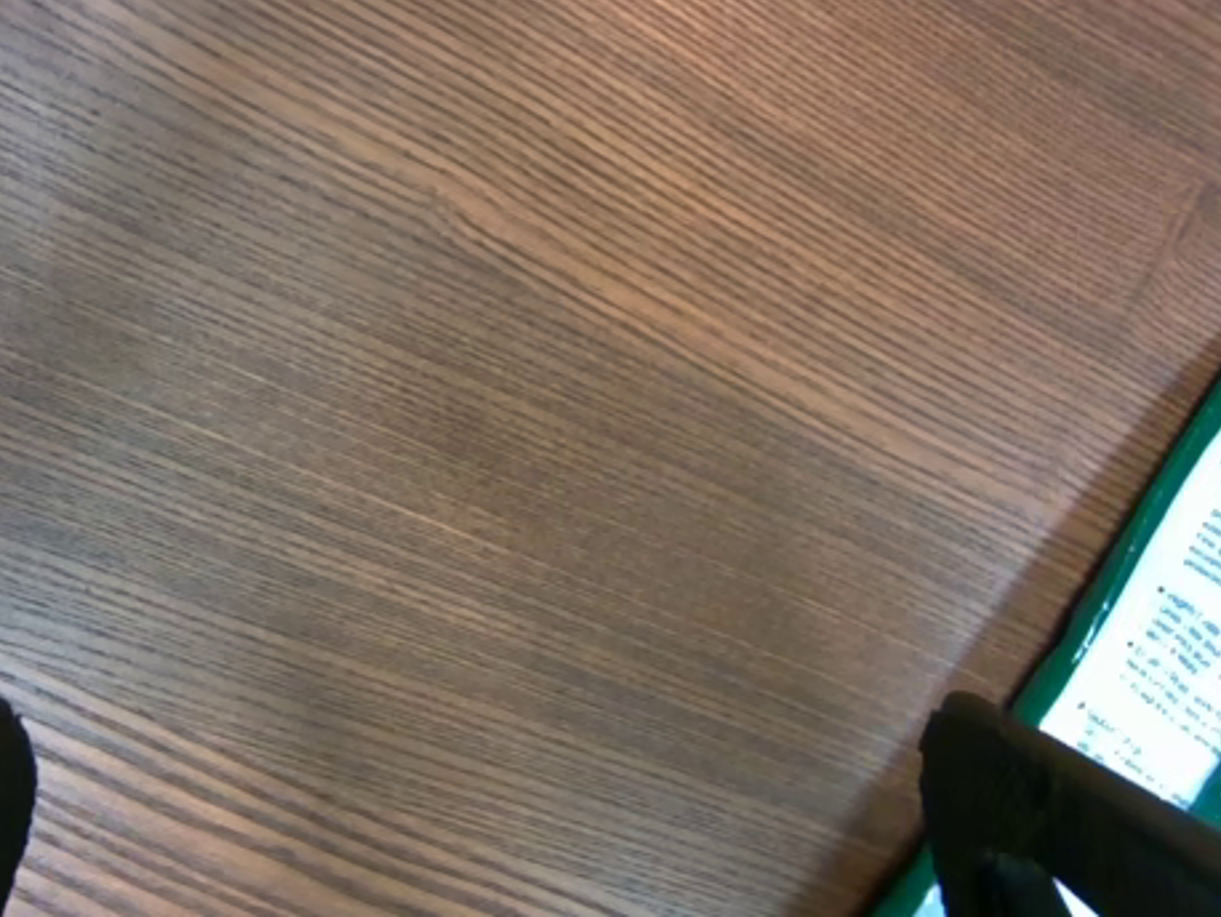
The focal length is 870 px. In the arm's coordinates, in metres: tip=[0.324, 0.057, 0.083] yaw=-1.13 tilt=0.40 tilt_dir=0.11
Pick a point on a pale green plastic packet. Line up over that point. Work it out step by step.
Pale green plastic packet: pixel (1182, 681)
Spot straight below the gripper: (418, 557)
Error right in the image ≈ 0.199 m
Error up in the image ≈ -0.037 m
Image right, in the arm's axes = (cos(yaw), sin(yaw)) = (cos(-1.13), sin(-1.13)) = (0.427, -0.904)
Image up, in the arm's axes = (-sin(yaw), cos(yaw)) = (0.904, 0.427)
Move = error right × image right + error up × image up = 0.199 × (0.427, -0.904) + (-0.037) × (0.904, 0.427) = (0.052, -0.196) m
Target = tip + move = (0.324, 0.057) + (0.052, -0.196) = (0.376, -0.139) m
Length of the move = √(0.052² + (-0.196)²) = 0.203 m
Already lined up (within 0.02 m)? 0.203 ≥ 0.02, so no
